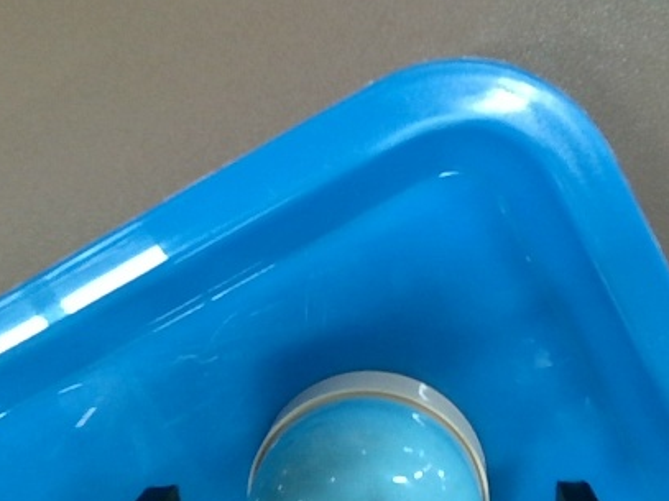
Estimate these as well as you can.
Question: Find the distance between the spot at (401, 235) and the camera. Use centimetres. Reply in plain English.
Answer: The estimated depth of the spot at (401, 235) from the camera is 17 centimetres.

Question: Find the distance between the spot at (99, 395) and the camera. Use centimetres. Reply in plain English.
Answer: The estimated depth of the spot at (99, 395) from the camera is 19 centimetres.

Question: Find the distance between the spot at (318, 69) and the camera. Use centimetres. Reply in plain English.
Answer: The estimated depth of the spot at (318, 69) from the camera is 17 centimetres.

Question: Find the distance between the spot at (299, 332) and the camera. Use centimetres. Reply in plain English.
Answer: The estimated depth of the spot at (299, 332) from the camera is 18 centimetres.

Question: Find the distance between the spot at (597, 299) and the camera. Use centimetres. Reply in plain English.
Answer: The estimated depth of the spot at (597, 299) from the camera is 14 centimetres.

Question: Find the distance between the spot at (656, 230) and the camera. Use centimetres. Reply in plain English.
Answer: The estimated depth of the spot at (656, 230) from the camera is 16 centimetres.

